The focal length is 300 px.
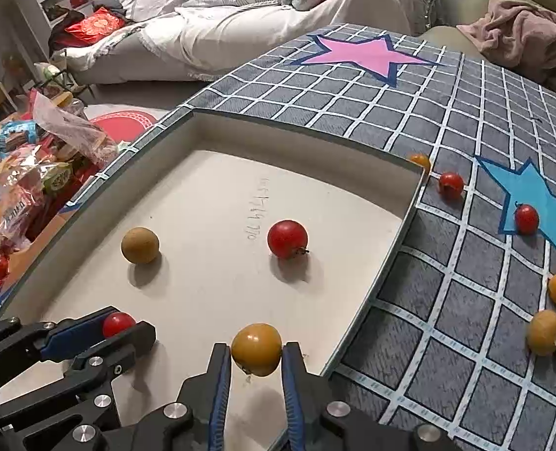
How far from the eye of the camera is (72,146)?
0.62 metres

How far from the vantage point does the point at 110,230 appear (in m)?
0.22

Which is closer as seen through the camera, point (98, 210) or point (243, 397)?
point (243, 397)

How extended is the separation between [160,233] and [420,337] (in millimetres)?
185

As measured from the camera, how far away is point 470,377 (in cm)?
12.5

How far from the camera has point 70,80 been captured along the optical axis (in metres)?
1.85

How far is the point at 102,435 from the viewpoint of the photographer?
0.177 ft

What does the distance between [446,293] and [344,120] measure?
0.19 meters

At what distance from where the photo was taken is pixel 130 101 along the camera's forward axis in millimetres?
1777

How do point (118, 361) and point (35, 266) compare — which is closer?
point (118, 361)

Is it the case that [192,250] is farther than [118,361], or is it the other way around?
[192,250]

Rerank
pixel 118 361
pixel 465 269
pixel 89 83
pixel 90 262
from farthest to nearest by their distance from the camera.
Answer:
pixel 89 83, pixel 90 262, pixel 465 269, pixel 118 361

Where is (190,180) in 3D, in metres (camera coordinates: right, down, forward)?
(-0.071, -0.039, 0.244)

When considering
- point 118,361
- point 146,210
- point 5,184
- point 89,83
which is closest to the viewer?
point 118,361

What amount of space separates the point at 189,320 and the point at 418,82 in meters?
0.37

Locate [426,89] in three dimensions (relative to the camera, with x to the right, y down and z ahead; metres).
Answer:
(0.182, -0.174, 0.314)

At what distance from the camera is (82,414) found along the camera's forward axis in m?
0.07

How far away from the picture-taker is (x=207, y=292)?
0.572 ft

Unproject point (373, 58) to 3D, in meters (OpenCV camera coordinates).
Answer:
(0.144, -0.255, 0.387)

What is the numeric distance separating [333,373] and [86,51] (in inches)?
100.33

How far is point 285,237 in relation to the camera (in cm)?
17.0

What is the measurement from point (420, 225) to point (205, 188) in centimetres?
16.1

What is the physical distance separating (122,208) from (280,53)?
1.106 feet
